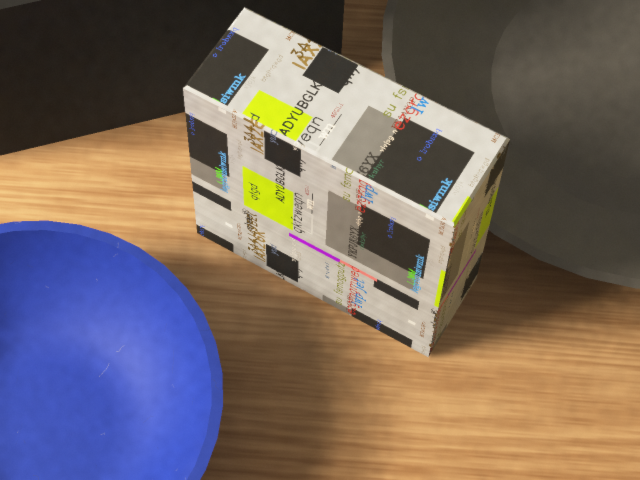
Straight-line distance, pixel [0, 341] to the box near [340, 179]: 11.6 centimetres.
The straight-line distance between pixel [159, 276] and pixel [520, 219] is 10.5 centimetres.
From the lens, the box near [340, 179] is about 39.1 centimetres away.
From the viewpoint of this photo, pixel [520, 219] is 44.9 centimetres away.
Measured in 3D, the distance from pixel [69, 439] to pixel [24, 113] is 9.9 centimetres.
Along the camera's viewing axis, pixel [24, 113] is 46.1 centimetres out.
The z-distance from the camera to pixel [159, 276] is 42.6 centimetres.
